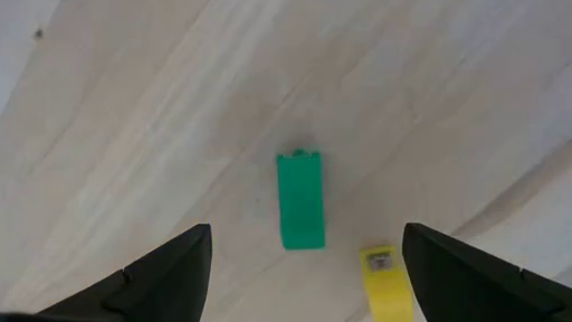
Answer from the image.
<question>The gripper tips — how far from the green-and-yellow stapler remover at column 301, row 200? Measure in inches. Digits only.</question>
<answer>1.3</answer>
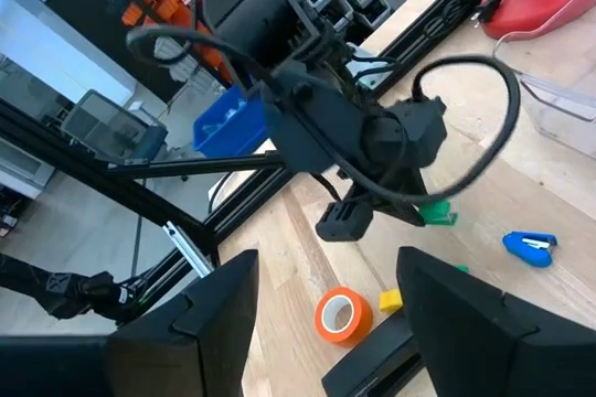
<question>The gripper tips — how far from the blue stapler remover? Measure in inches. Digits only.</question>
<answer>11.2</answer>
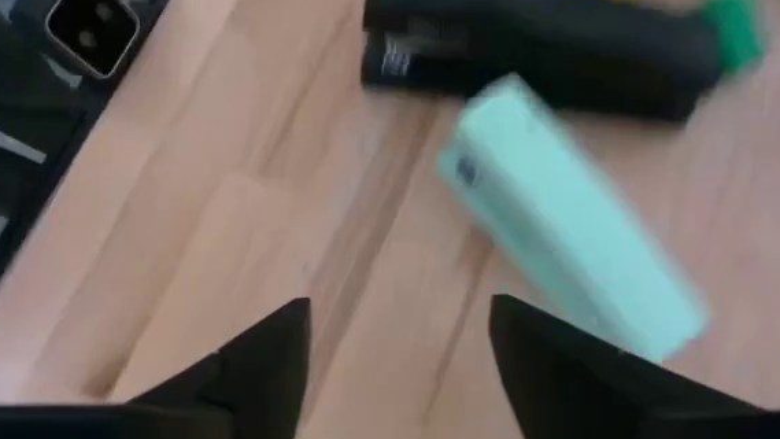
<question>The gripper tips — how far from the mint stapler at column 576, row 255? Measure in inches. Digits only.</question>
<answer>3.1</answer>
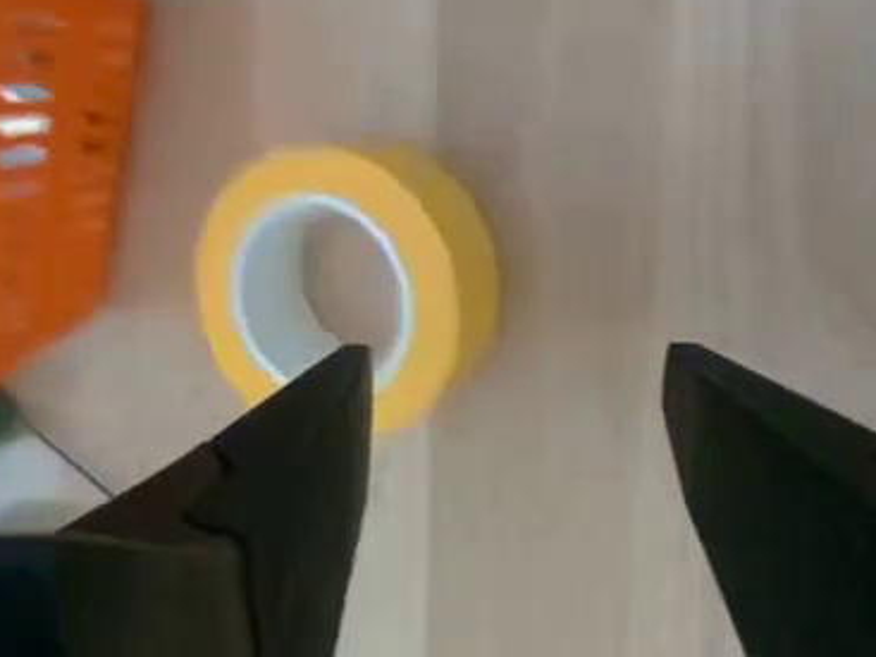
<question>The gripper tips — how far from the yellow tape roll at column 349, row 287? Measure in inches. Digits only.</question>
<answer>3.1</answer>
